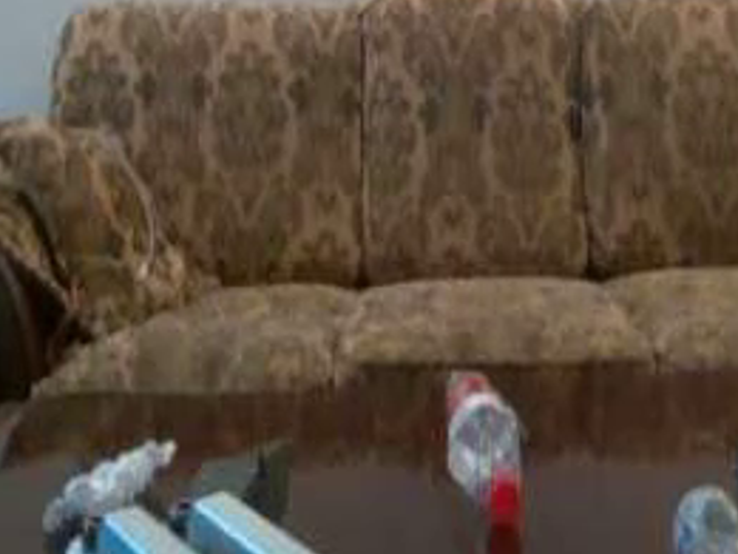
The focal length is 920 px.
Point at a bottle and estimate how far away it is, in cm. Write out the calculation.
Position in the image: (481, 421)
Edges: (449, 450), (520, 450)
Span in the image = 520 - 449 = 71 px
True span ≈ 7.2 cm
Distance = focal length * true span / span in the image = 920 * 7.2 / 71 = 93.3 cm
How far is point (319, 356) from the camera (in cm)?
162.9
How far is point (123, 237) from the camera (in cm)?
182.7
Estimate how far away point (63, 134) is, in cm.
182.3
